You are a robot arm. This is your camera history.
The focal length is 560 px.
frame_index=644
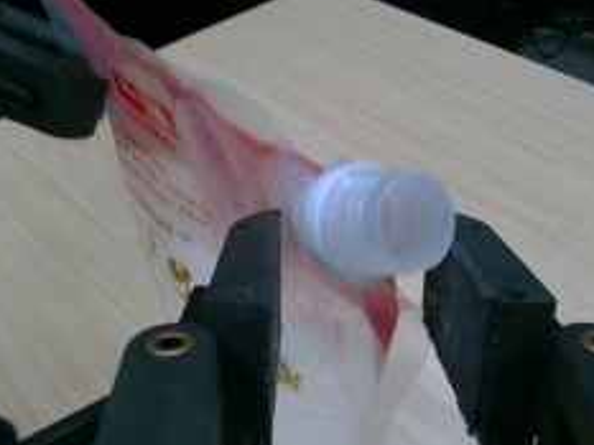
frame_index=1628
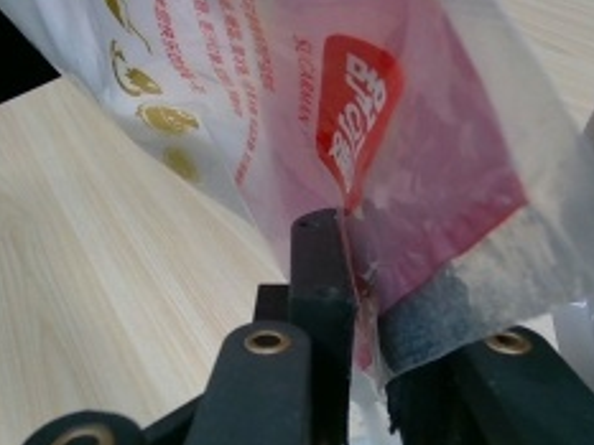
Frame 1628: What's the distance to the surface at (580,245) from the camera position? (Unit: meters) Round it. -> Roughly 0.06 m
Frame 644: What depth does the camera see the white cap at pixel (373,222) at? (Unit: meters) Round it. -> Roughly 0.07 m
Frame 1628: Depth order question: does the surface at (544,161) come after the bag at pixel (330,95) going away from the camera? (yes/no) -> No
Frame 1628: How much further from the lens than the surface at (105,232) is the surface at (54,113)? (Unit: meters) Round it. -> Roughly 0.13 m
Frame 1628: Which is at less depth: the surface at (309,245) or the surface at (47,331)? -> The surface at (309,245)
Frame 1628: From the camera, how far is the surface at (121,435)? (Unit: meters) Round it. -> Roughly 0.06 m
